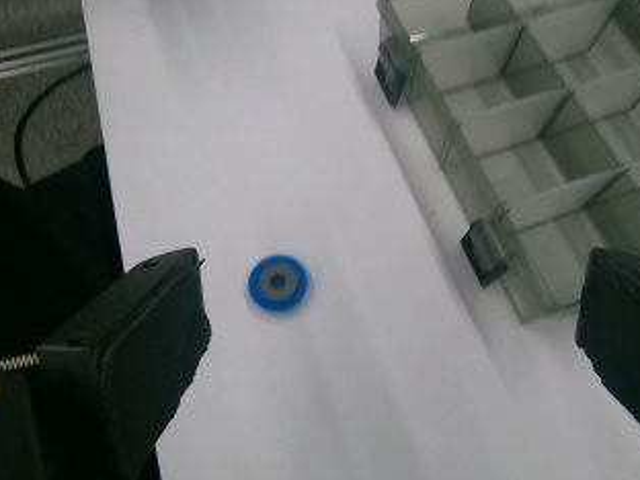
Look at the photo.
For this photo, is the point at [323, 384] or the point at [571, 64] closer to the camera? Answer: the point at [323, 384]
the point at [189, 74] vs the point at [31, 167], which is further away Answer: the point at [31, 167]
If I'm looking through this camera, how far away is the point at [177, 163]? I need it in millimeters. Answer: 254 mm
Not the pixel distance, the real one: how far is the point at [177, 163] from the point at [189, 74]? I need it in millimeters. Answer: 63 mm
